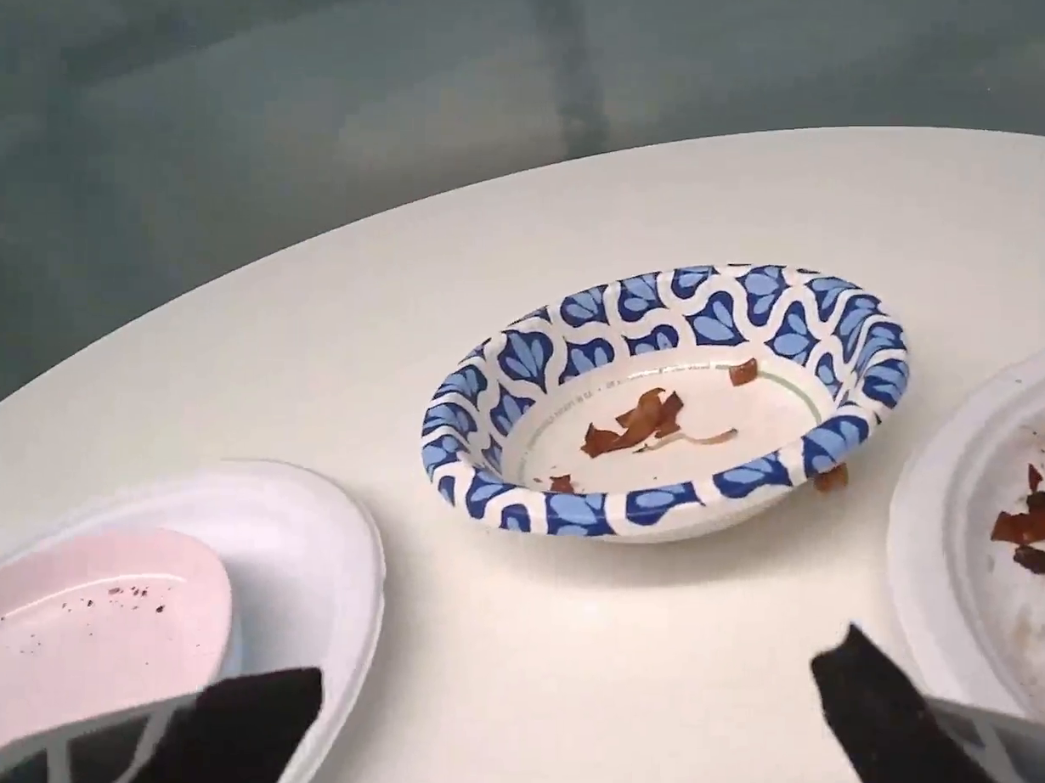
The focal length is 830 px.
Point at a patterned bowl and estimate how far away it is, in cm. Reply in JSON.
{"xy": [784, 367], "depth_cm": 34.8}
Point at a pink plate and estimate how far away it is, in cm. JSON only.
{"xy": [112, 618], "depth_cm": 31.5}
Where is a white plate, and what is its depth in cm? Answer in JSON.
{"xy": [1019, 642], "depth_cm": 21.8}
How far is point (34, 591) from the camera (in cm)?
33.5
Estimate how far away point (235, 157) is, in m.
0.862
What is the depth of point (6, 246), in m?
0.960
